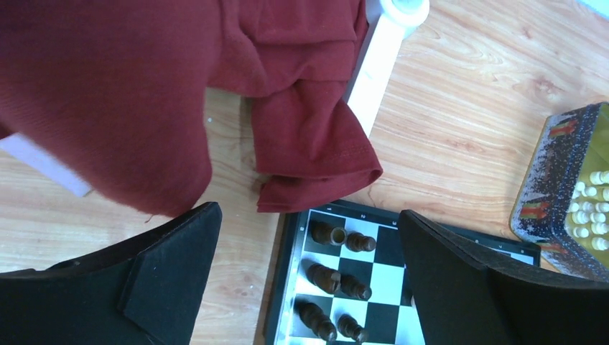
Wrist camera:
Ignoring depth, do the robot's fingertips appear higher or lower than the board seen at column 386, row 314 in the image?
higher
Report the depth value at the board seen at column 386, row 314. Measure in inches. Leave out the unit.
10.1
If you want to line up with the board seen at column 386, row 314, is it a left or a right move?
right
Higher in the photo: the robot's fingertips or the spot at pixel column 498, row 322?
the robot's fingertips
